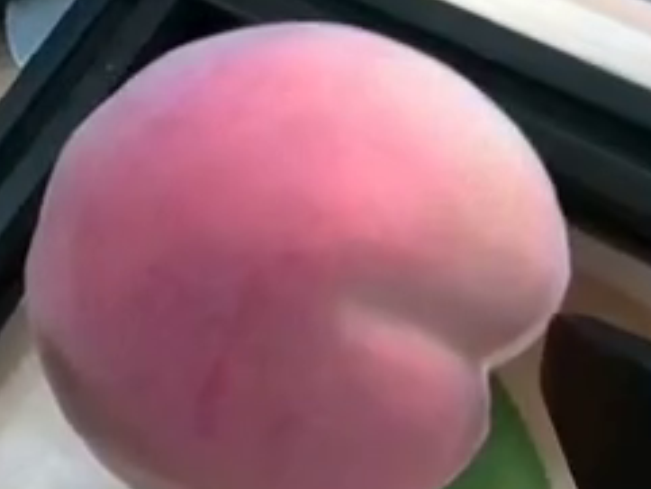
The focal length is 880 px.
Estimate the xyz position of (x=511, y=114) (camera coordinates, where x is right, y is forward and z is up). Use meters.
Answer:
(0.031, 0.154, 0.022)

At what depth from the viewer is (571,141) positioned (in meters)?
0.15

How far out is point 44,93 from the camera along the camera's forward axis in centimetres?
16.7

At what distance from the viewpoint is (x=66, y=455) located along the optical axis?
0.15 m

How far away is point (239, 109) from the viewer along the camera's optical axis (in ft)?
0.34

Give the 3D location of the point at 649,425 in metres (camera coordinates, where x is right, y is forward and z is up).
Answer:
(0.031, 0.093, -0.018)

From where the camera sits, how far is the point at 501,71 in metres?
0.16

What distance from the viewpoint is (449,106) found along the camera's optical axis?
0.11 m

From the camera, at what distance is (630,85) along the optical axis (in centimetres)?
15.4

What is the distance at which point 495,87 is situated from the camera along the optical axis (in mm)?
159

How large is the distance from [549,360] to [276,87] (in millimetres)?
47

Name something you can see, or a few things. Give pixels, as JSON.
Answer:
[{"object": "pink peach-like ball", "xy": [298, 279]}]
